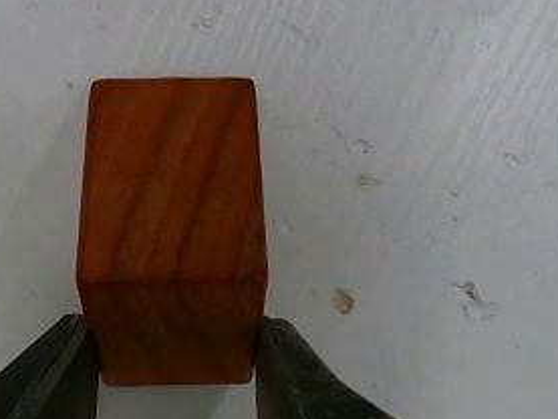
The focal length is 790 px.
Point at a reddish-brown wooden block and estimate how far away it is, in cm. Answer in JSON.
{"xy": [170, 224], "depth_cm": 12.8}
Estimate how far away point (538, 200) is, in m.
0.155
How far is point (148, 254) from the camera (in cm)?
12.6
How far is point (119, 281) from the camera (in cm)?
12.4
